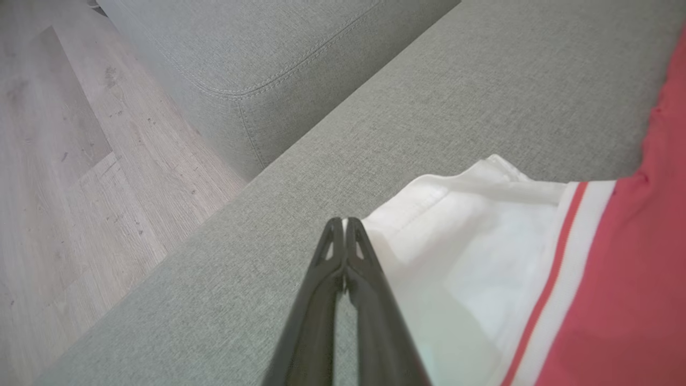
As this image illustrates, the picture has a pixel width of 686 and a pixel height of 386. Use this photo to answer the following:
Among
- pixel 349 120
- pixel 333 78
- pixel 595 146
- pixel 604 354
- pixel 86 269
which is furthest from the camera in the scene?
pixel 86 269

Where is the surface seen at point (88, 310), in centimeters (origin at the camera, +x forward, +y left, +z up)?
(57.7, 59.1, -24.8)

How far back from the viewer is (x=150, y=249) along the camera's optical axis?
2.005 feet

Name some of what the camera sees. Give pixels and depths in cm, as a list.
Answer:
- wood floor (64, 187): 74.3 cm

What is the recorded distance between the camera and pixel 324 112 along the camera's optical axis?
12.75 inches

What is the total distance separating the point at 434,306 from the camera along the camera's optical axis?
127 mm

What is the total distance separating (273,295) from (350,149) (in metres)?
0.110

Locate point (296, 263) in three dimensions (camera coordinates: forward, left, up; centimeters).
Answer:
(15.6, 2.8, -3.5)

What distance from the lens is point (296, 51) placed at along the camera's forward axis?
0.954ft

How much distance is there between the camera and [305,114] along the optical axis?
1.035 feet

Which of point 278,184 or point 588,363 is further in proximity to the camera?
point 278,184

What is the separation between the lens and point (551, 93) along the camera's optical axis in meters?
0.166

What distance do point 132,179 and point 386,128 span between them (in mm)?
800

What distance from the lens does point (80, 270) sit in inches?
24.52

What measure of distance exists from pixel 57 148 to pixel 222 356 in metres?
1.140

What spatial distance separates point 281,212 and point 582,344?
17.0 cm

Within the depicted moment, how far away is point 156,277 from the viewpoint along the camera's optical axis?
0.615ft

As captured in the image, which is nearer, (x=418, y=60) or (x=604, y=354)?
(x=604, y=354)
